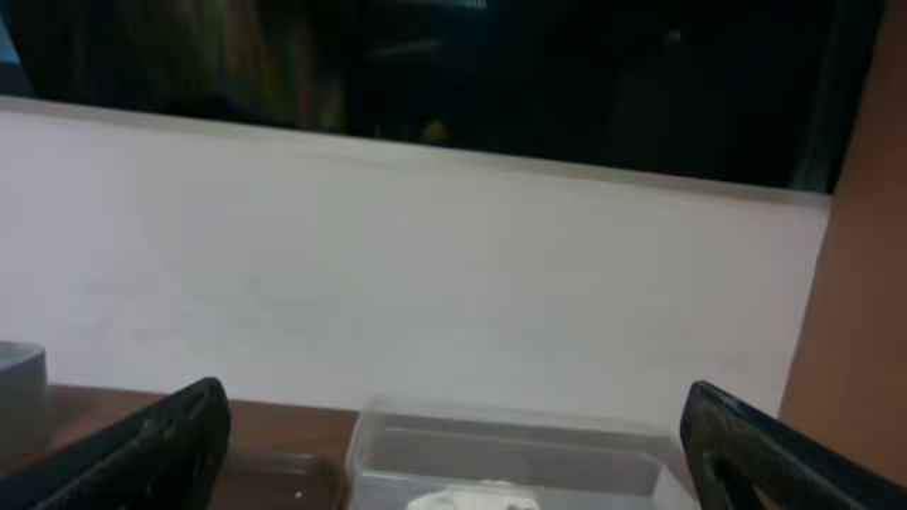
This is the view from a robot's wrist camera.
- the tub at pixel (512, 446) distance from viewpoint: 19.1 inches
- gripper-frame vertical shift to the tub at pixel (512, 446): 12.5 inches down
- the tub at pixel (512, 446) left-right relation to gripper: right
